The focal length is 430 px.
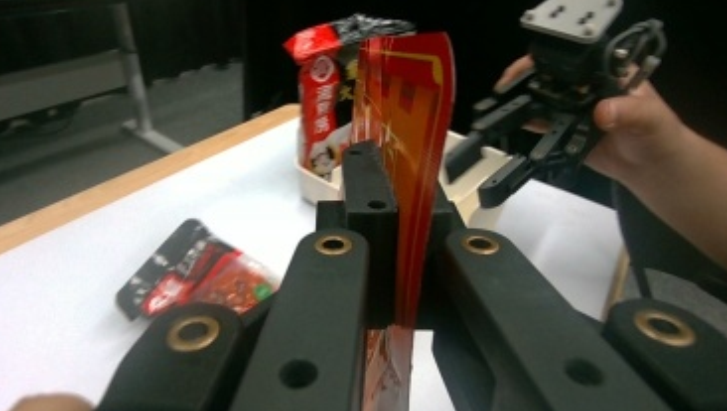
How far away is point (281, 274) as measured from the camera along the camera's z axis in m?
0.431

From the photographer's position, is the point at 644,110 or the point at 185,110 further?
the point at 185,110

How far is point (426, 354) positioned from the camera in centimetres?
37.2

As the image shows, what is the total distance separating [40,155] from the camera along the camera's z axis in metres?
1.740

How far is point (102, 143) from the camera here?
186.4 cm

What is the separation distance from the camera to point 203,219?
490 mm

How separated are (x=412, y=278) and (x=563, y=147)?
10.10 inches

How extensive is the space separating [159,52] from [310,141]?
231.1cm

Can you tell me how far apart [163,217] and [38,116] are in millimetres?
1944

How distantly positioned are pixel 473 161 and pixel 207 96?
2325 mm

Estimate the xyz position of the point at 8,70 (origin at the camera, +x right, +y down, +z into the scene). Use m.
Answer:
(-1.473, -0.561, 1.724)

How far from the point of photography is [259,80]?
165.0cm

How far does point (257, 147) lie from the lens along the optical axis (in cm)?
63.5

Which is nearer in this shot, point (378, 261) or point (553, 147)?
point (378, 261)

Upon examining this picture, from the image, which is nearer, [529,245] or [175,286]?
[175,286]

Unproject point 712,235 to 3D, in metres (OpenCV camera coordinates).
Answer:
(0.286, 0.024, 0.360)

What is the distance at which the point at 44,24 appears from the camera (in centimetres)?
176.6

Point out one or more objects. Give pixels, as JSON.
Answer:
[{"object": "bag", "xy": [408, 128]}]
